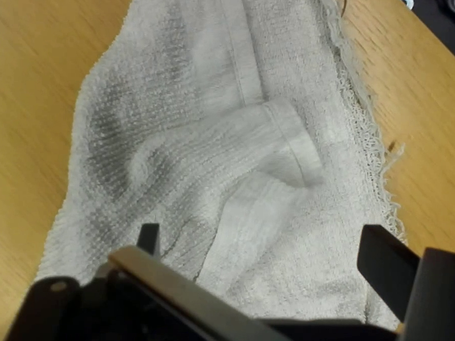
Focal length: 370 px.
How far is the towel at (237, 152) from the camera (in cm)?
24.6
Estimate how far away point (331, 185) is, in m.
0.261
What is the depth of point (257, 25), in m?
0.253
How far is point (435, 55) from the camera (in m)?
0.241
